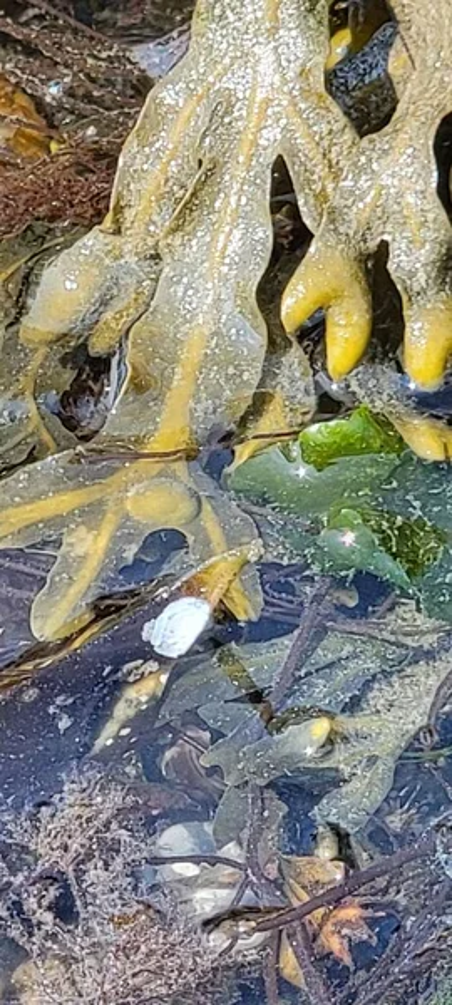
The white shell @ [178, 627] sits 33.3 centimeters from the camera.
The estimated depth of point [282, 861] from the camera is 31.5 centimeters.
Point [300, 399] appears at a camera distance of 36.1 centimeters.
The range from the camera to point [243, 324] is 35.0 centimeters.
